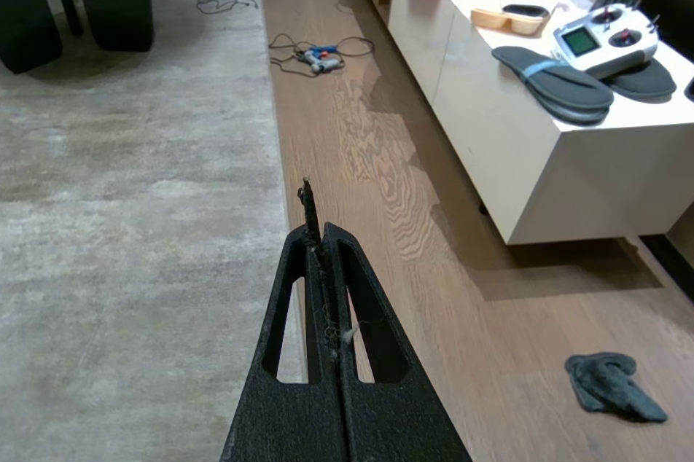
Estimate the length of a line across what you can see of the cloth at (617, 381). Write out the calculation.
True size ≈ 11.8 cm
Opposite edges: (611, 413), (623, 354)
Size in pixels = √((623 - 611)² + (413 - 354)²) = 60 px
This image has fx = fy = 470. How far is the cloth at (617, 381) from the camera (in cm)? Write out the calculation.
Distance from the camera = focal length × true size / size in pixels = 470 × 11.8 / 60 = 92.4 cm
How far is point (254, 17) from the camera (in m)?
2.086
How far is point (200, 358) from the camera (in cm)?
97.2
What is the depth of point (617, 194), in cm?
93.8
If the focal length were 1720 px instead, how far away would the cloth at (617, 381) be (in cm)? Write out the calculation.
Distance from the camera = focal length × true size / size in pixels = 1720 × 11.8 / 60 = 338.3 cm
